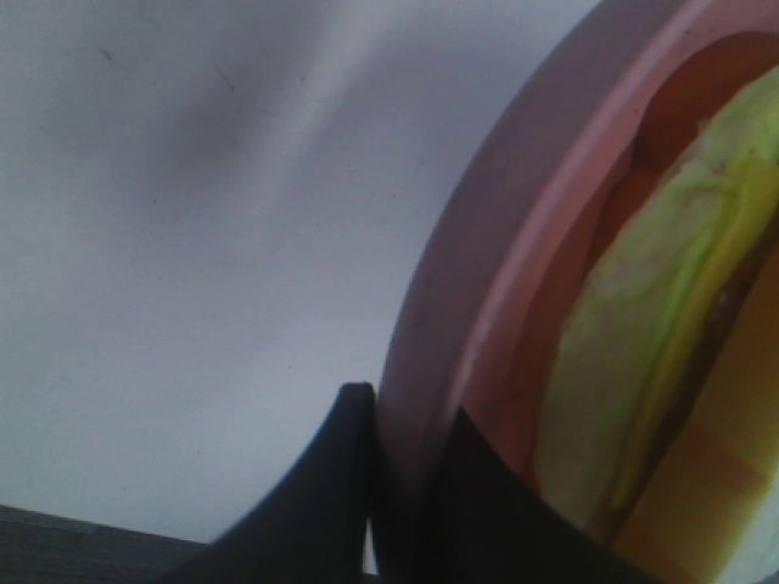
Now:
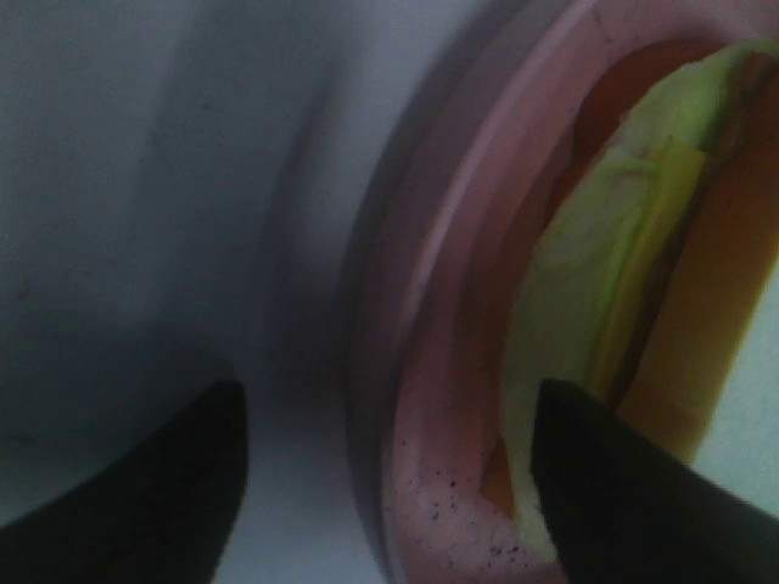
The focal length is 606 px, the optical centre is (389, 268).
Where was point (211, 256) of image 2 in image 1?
[220, 21]
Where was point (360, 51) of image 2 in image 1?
out of view
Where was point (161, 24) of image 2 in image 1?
out of view
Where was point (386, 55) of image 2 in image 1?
out of view
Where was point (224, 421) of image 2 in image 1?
on the gripper
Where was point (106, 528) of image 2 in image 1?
on the gripper
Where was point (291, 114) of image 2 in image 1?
out of view
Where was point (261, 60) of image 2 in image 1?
out of view
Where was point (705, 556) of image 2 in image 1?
on the gripper
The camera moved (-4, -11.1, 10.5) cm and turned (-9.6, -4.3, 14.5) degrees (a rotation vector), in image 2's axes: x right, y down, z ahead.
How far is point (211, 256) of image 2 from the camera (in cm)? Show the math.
Same point in image 1: (220, 21)
Lens distortion: small
Corrected for the turn = (220, 21) rotated by (9.6, 4.3, -14.5) degrees = (184, -49)
Shift in y = -49 - 256 = -305 px
Pixels from centre = -49 - 268 = -317 px
Depth = (focal length × move down - pixels from centre × move ahead) / shift = (606 × (-11.1) - (-317) × 10.5) / (-305) = (-6726.6 - (-3328.5)) / (-305) = -3398.1 / (-305) = 11.1 cm
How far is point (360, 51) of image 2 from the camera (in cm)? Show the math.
Same point in image 1: out of view, so can't triangulate
Estimated depth ≈ 12.0 cm
